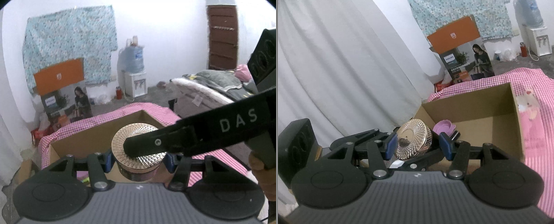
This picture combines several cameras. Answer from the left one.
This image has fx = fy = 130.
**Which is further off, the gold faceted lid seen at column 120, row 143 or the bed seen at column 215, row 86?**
bed

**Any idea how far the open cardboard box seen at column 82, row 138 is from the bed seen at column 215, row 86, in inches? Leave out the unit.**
31

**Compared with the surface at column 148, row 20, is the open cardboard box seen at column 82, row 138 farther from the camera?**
no

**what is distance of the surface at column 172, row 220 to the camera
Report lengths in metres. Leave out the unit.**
0.04

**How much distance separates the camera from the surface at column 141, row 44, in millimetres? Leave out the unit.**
1793

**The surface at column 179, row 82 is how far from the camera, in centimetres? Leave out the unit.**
80

